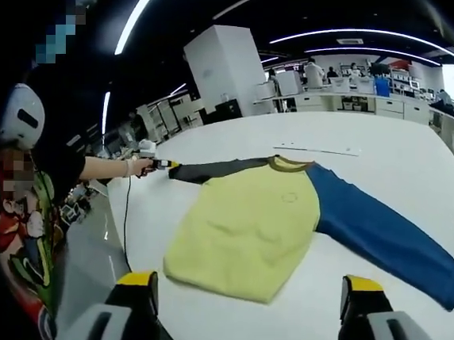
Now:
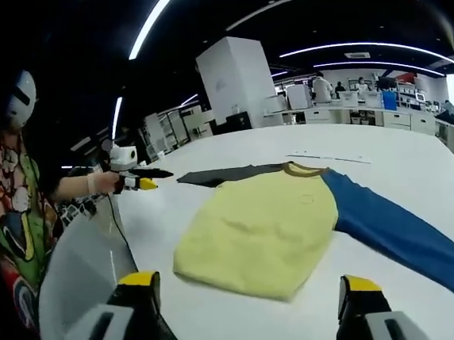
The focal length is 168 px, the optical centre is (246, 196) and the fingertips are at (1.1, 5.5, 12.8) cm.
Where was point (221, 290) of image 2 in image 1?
[209, 292]
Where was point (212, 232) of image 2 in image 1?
[199, 233]
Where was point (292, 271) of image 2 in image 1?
[273, 274]
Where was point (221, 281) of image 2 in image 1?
[206, 284]
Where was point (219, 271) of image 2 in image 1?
[205, 273]
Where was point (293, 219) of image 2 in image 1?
[275, 219]
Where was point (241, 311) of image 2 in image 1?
[226, 311]
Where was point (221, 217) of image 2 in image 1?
[207, 217]
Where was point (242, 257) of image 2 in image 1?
[226, 259]
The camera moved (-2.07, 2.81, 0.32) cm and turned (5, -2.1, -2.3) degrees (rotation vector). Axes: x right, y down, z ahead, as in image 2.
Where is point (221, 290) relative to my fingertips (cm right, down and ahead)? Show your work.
Match in image 1: (209, 292)
Lens distortion: too large to triangulate
Estimated depth: about 20.6 cm
Right of the camera: about -3.5 cm
Down from the camera: about 13.2 cm
Offset = (right, down, depth) - fingertips = (-3.5, 13.2, 20.6) - (1.1, 5.5, 12.8) = (-4.6, 7.7, 7.8) cm
Is that point where the fingertips would close? no
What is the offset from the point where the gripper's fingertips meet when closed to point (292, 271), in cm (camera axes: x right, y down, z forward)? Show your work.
Match in image 1: (273, 274)
Lens distortion: small
Corrected for the turn = (273, 274) rotated by (-5, 2.1, 2.3) degrees = (277, 294)
Shift in y = 294 - 271 = 23 px
Pixels from centre = 294 - 196 = 98 px
Depth = (focal length * move down - pixels from centre * move ahead) / shift = (168 * 2.81 - 98 * 0.32) / 23 = (472.08 - 31.36) / 23 = 440.72 / 23 = 19.2 cm
Right of the camera: about 5.8 cm
Down from the camera: about 9.6 cm
Offset = (right, down, depth) - fingertips = (5.8, 9.6, 19.2) - (1.1, 5.5, 12.8) = (4.7, 4.1, 6.4) cm
Is that point where the fingertips would close? no
